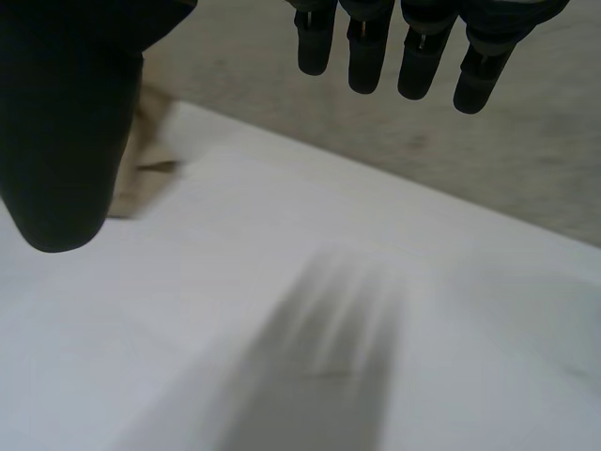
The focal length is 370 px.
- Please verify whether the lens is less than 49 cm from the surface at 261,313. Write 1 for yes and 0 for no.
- 1
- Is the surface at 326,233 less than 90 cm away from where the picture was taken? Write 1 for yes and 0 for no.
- 1
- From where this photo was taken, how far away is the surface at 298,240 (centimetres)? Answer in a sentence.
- From the viewpoint of this photo, the surface at 298,240 is 37.1 cm away.
